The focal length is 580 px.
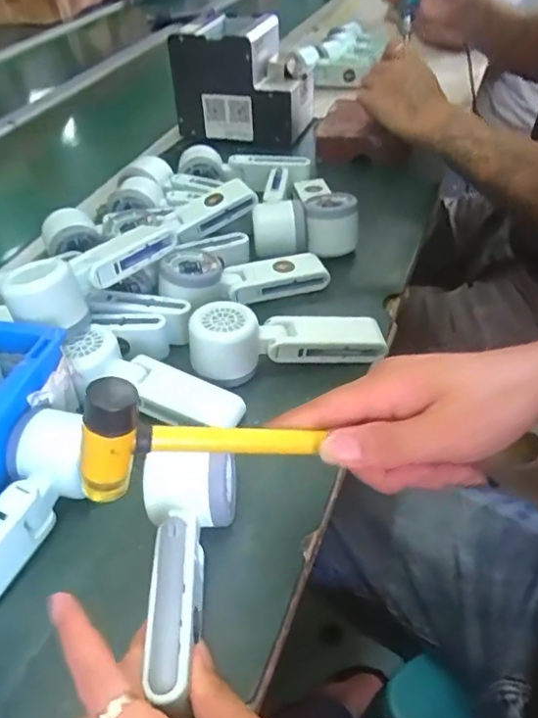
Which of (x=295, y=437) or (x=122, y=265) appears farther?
(x=122, y=265)

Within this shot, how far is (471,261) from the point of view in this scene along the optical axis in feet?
3.216

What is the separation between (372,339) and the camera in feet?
1.644

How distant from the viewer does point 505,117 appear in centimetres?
129.8

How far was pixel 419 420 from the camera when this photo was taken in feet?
0.967

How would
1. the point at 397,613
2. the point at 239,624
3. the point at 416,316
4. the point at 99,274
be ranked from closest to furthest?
the point at 239,624, the point at 99,274, the point at 397,613, the point at 416,316

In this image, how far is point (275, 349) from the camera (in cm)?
48.6

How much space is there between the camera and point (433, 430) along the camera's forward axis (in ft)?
0.949

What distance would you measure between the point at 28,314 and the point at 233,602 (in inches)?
10.37

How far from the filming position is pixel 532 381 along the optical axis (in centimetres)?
31.4

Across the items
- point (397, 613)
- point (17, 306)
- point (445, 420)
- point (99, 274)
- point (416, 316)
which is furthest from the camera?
point (416, 316)

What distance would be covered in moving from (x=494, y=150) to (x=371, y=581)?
0.479 meters

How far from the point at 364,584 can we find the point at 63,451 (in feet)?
1.137

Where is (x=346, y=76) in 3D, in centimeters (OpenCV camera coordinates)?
(13.9, -50.8, 107.1)

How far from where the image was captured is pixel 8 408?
39.2cm

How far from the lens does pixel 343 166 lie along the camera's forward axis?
2.603ft

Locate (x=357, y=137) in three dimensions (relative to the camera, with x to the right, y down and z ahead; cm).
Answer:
(12.0, -30.2, 80.8)

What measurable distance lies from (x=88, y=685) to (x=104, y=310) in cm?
34.1

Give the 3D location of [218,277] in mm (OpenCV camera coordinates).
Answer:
(-48, -76, 548)

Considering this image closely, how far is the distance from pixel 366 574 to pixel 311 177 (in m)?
0.490

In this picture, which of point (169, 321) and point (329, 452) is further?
point (169, 321)

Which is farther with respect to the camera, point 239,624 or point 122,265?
point 122,265

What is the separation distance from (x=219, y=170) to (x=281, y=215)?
0.174 m
